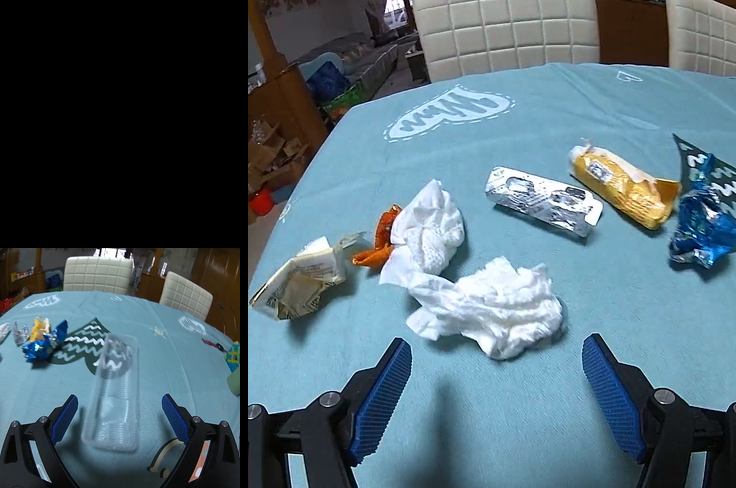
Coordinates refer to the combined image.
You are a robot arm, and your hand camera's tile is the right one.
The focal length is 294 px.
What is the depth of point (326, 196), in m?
0.269
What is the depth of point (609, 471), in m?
0.105
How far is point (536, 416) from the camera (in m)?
0.128
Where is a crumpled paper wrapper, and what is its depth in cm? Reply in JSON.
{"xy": [302, 282], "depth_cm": 16.3}
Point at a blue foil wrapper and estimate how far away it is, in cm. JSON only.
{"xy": [702, 226], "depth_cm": 15.5}
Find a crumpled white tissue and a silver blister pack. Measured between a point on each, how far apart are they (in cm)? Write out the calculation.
Crumpled white tissue: pixel (496, 306), depth ≈ 13.4 cm
Silver blister pack: pixel (542, 201), depth ≈ 18.2 cm
Difference in the image plane ≈ 6.6 cm
Depth difference = 18.2 - 13.4 = 4.8 cm
Straight-line distance = √(difference in the image plane² + depth difference²) = √(6.6² + 4.8²) = 8.2 cm
